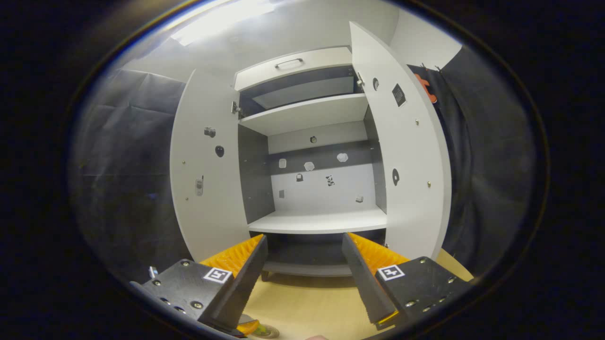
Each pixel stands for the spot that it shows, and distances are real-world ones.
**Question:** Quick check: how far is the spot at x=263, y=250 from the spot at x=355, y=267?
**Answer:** 0.088 metres

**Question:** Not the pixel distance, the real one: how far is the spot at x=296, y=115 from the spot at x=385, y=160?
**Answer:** 0.355 metres

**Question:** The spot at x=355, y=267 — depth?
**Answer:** 0.095 metres

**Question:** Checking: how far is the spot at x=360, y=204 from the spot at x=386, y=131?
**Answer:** 0.460 metres

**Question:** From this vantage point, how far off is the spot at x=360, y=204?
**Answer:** 0.657 metres

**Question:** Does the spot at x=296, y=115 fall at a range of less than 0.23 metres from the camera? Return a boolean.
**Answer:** false

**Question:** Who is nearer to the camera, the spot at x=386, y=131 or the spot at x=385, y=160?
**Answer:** the spot at x=386, y=131

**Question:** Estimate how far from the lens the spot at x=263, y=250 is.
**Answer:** 0.129 metres

